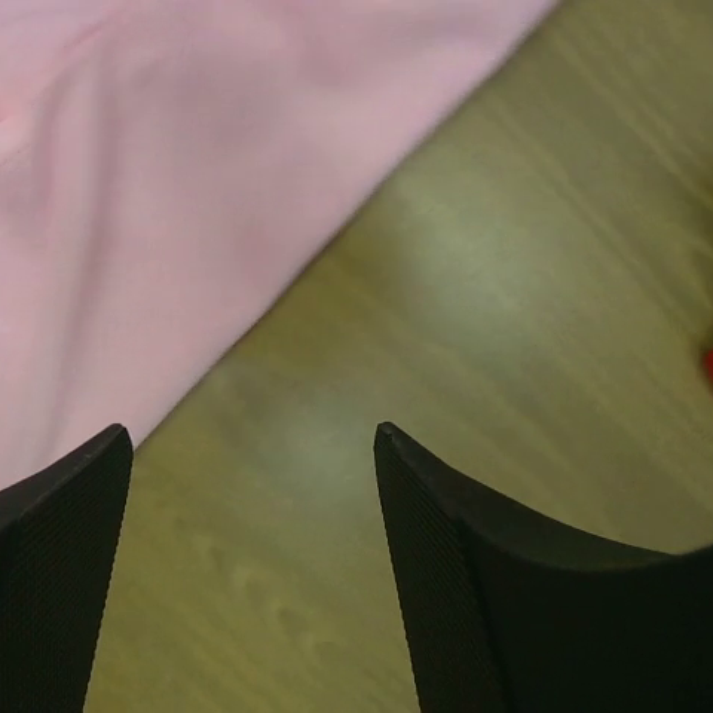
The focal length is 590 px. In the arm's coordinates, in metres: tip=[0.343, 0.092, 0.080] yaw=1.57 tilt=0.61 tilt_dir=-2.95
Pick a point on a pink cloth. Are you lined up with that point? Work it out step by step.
Pink cloth: at (55, 196)
Where the gripper would land if lowered straight down: (282, 360)
Offset right in the picture ≈ -0.079 m
Offset up in the picture ≈ 0.060 m
Picture right, in the arm's axes = (cos(yaw), sin(yaw)) = (cos(1.57), sin(1.57)) = (0.001, 1.000)
Picture up, in the arm's axes = (-sin(yaw), cos(yaw)) = (-1.000, 0.001)
Move = offset right × picture right + offset up × picture up = -0.079 × (0.001, 1.000) + 0.060 × (-1.000, 0.001) = (-0.060, -0.079) m
Target = tip + move = (0.343, 0.092) + (-0.060, -0.079) = (0.283, 0.013) m
Distance to move = √((-0.060)² + (-0.079)²) = 0.099 m
Lined up (within 0.02 m)? 0.099 ≥ 0.02, so no
